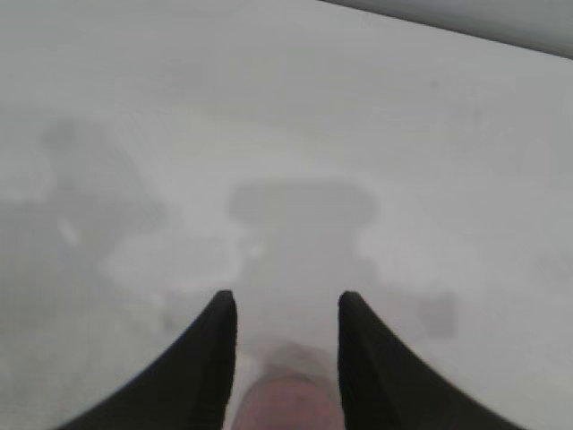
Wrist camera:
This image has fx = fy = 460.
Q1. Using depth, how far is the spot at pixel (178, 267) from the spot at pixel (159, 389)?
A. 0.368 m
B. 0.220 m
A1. B

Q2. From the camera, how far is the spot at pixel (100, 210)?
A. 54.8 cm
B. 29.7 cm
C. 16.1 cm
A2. B

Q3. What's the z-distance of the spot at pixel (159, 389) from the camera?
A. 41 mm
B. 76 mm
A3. B

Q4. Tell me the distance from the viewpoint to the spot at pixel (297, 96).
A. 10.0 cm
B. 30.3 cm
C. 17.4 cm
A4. B

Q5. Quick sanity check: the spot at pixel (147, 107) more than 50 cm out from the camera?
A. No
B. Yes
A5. A

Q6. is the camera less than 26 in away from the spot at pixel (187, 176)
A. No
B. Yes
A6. B

